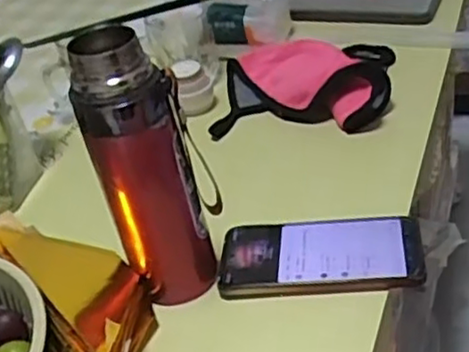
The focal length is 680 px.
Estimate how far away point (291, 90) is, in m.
0.740
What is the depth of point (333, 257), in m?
0.545
